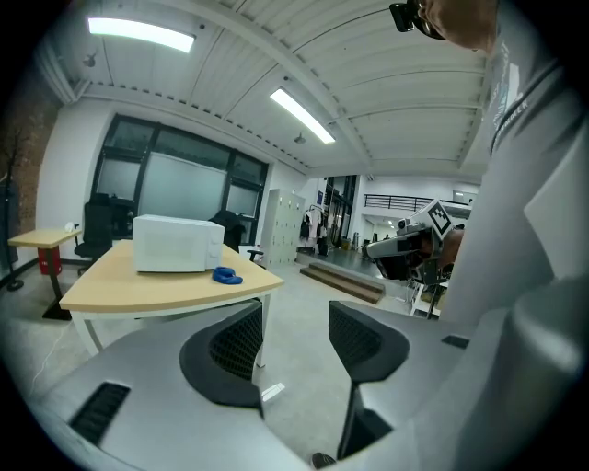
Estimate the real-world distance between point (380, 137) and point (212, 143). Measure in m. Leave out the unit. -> 3.45
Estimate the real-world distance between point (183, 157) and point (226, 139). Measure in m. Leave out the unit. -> 0.98
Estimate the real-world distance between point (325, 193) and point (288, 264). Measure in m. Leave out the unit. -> 3.20
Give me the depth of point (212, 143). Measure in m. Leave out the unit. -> 2.48
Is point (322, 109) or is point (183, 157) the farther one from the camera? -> point (183, 157)
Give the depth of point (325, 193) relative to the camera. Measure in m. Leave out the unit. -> 5.36
